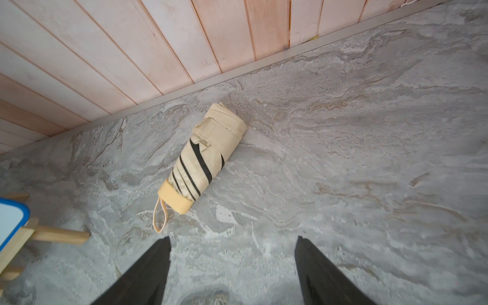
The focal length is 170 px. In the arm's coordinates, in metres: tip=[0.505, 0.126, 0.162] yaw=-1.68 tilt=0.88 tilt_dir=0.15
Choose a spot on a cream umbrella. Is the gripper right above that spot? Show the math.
Cream umbrella: pixel (203, 158)
Spot straight below the gripper: (267, 234)
Offset right in the picture: about -0.077 m
Offset up in the picture: about 0.089 m
Picture right, in the arm's axes = (cos(yaw), sin(yaw)) = (cos(-1.68), sin(-1.68)) = (-0.109, -0.994)
Picture up, in the arm's axes = (-sin(yaw), cos(yaw)) = (0.994, -0.109)
Move = offset right * picture right + offset up * picture up = -0.077 * (-0.109, -0.994) + 0.089 * (0.994, -0.109) = (0.097, 0.067) m
Goal = tip + move = (0.505, 0.126) + (0.097, 0.067) = (0.602, 0.193) m
Distance to move = sqrt(0.097^2 + 0.067^2) = 0.118 m
Lined up (within 0.02 m)? 0.118 >= 0.02, so no
